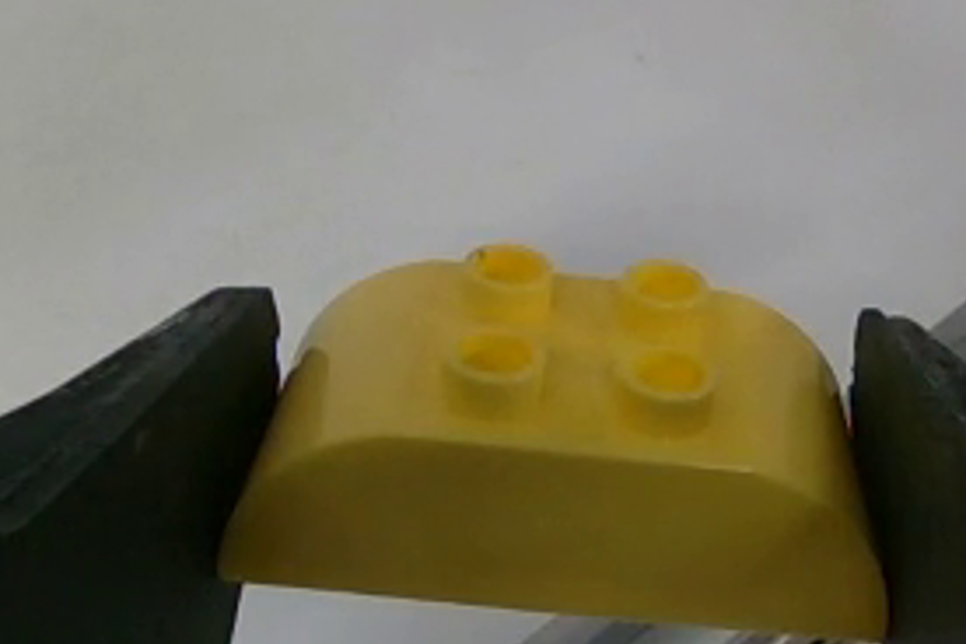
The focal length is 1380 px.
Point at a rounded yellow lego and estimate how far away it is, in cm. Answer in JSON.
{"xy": [551, 442], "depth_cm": 12.0}
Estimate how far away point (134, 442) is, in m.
0.10
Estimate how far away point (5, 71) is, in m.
0.38
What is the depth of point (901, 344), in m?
0.13
